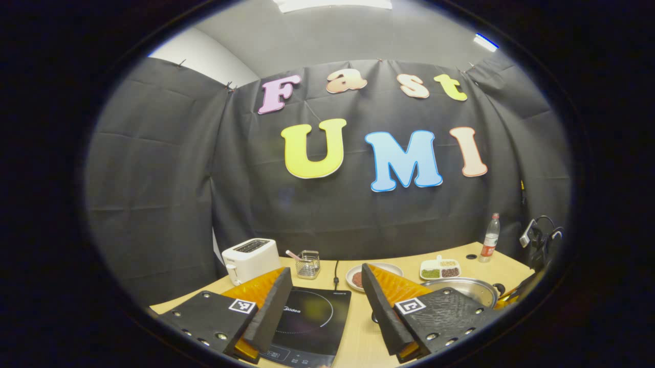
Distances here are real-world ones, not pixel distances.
The spot at [237, 149] and the spot at [395, 248] are 109.0cm apart.
The distance separating the spot at [335, 234] and the spot at [245, 108] is roughly 108.7cm.
Along the camera's viewing axis, the spot at [245, 108] is 91.0cm out.
The spot at [324, 139] lies at a distance from the spot at [220, 288] of about 90.4cm.
Of the two, the spot at [335, 234] and the spot at [237, 149], the one nearest the camera is the spot at [335, 234].
The estimated depth of the spot at [449, 120] from the camera is 66.8cm.
Given the spot at [220, 288] and the spot at [395, 248], the farther one from the lens is the spot at [395, 248].
